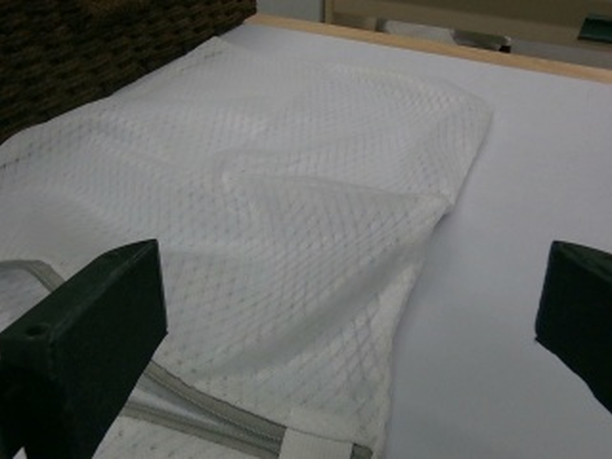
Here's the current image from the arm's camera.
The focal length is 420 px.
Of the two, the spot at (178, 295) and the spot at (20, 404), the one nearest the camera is the spot at (20, 404).
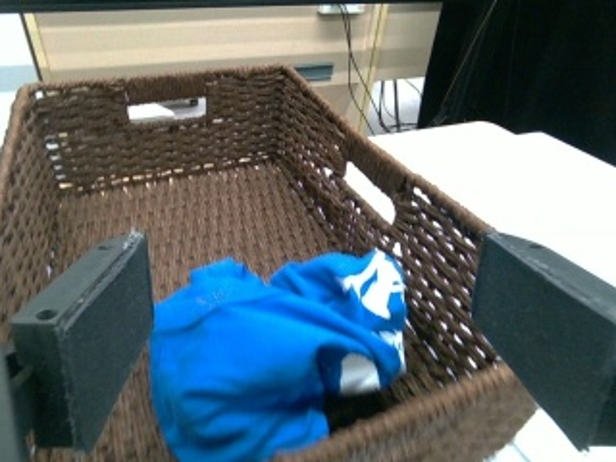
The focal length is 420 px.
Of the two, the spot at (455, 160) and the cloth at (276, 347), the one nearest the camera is the cloth at (276, 347).
